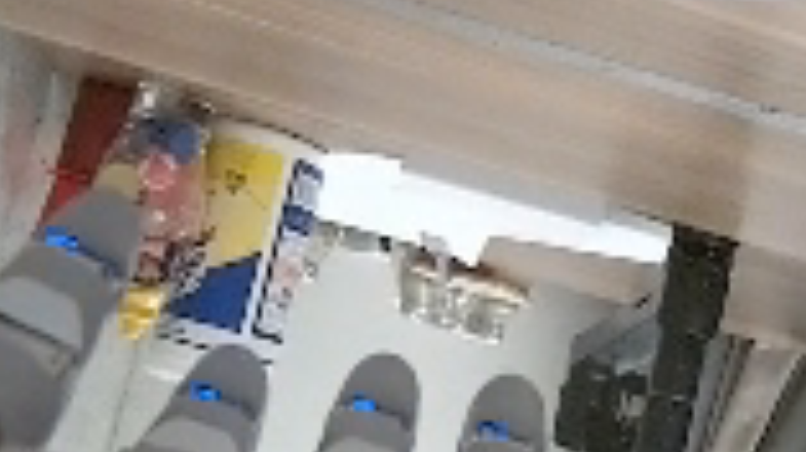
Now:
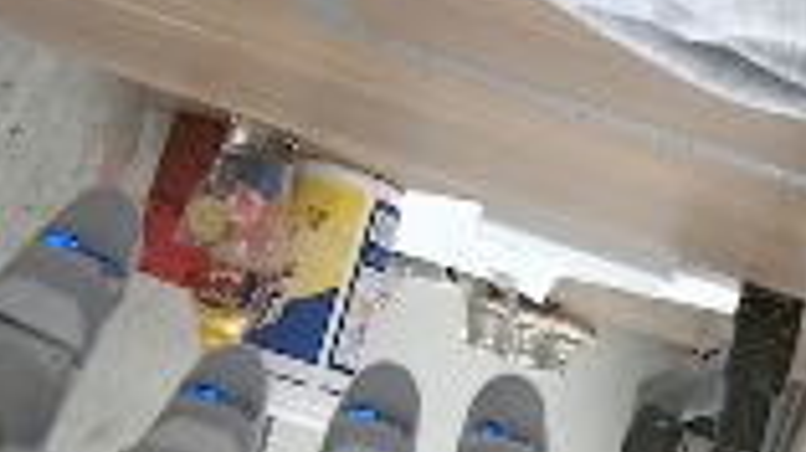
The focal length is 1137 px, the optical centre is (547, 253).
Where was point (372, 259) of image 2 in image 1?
[295, 223]
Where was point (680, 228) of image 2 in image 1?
[607, 168]
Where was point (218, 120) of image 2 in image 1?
[126, 82]
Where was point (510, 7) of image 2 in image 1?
out of view
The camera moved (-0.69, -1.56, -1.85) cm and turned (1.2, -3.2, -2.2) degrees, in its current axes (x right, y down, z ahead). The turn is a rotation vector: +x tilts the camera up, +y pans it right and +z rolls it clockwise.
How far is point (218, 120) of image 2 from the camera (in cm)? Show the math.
Match in image 1: (126, 82)
Lens distortion: small, but non-square pixels can throw off triangulation
Estimated depth ~ 95.9 cm
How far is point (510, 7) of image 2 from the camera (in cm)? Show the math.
Match in image 1: out of view, so can't triangulate
Estimated depth ~ 40.2 cm
